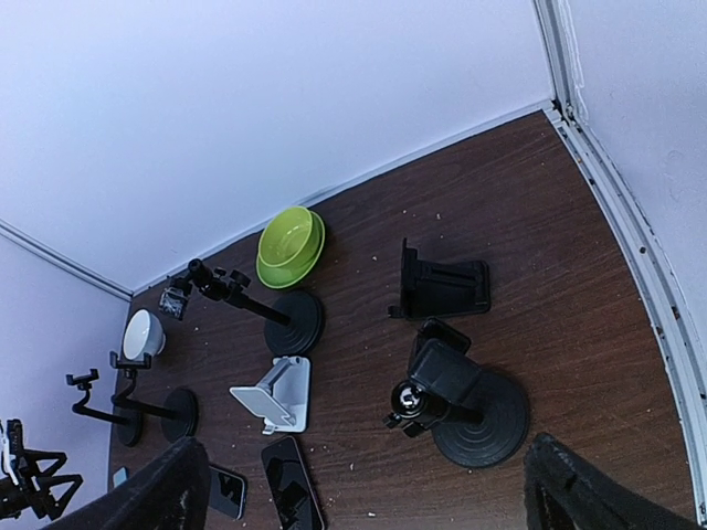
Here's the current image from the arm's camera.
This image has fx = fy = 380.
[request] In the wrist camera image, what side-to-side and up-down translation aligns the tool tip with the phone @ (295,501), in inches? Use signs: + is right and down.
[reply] (-3.5, 15.1)
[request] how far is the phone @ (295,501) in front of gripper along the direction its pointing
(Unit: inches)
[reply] 8.0
